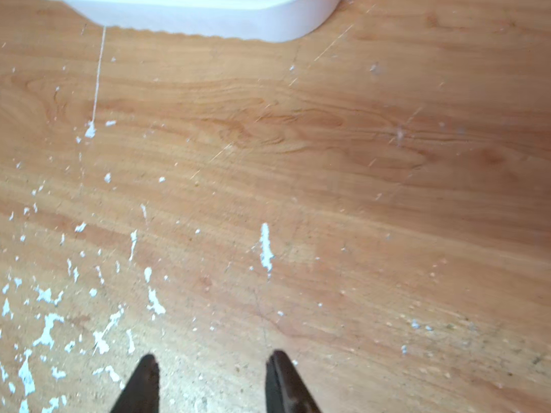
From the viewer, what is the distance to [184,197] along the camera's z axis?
24.5cm

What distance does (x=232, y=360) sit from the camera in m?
0.231

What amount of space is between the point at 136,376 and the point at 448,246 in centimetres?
18.4

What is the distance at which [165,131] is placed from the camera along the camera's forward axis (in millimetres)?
252

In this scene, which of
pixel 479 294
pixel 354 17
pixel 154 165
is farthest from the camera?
pixel 154 165

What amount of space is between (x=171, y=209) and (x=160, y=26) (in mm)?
126

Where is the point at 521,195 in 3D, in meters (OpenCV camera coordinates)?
(0.127, -0.007, 0.209)

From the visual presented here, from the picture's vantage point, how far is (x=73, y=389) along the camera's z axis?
0.825 feet

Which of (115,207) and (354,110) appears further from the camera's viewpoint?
(115,207)

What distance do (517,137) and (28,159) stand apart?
1.183ft

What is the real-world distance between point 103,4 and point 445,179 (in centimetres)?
23.5

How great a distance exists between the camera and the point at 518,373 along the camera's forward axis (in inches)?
8.06

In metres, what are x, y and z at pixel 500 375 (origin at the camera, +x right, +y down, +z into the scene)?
(0.111, 0.079, 0.206)

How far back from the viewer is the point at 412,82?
0.728ft

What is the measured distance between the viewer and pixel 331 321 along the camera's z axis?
22.2 centimetres

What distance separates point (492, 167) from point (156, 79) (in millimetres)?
229

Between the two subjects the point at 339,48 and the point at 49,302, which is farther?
the point at 49,302

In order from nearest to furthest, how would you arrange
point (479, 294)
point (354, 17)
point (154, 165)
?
point (479, 294)
point (354, 17)
point (154, 165)

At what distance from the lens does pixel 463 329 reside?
21.0cm

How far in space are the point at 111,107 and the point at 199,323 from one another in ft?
0.577

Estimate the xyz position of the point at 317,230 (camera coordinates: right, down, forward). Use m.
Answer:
(0.024, 0.013, 0.227)

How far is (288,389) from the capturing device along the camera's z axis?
0.084 m

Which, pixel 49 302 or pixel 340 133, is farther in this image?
pixel 49 302
